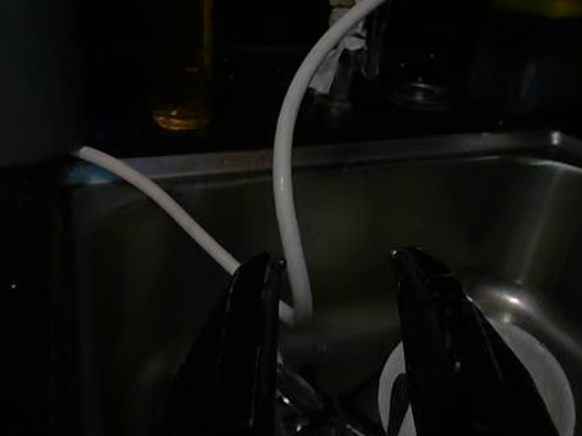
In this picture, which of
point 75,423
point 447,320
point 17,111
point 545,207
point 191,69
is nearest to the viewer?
point 447,320

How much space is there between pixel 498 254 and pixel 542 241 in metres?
0.047

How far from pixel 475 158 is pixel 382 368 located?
22.9 cm

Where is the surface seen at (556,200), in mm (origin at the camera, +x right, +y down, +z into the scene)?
(279, -18, 548)

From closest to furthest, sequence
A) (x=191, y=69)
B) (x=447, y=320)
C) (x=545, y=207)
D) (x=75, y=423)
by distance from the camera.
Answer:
(x=447, y=320)
(x=75, y=423)
(x=191, y=69)
(x=545, y=207)

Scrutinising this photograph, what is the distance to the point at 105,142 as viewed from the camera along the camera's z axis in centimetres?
42.2

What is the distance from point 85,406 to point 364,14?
28.8 centimetres

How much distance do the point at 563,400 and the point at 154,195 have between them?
1.169 ft

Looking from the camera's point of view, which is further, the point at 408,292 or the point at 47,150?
the point at 47,150

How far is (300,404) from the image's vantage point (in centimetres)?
48.7

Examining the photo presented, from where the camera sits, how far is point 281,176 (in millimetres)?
303

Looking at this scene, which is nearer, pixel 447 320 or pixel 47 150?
pixel 447 320

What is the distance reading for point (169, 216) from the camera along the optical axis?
414 mm

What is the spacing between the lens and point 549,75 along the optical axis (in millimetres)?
568

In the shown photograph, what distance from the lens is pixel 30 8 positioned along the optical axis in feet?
1.038

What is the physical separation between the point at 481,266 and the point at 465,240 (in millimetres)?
45

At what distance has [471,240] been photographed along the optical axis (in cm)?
56.5

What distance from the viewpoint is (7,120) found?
341mm

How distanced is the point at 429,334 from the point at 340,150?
0.407 meters

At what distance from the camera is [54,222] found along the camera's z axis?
1.050ft

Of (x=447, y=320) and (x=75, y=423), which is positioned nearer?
(x=447, y=320)

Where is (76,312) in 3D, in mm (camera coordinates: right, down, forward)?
(-113, 50, 281)

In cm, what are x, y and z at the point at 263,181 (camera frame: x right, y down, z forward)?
(-2.3, -3.2, 45.0)
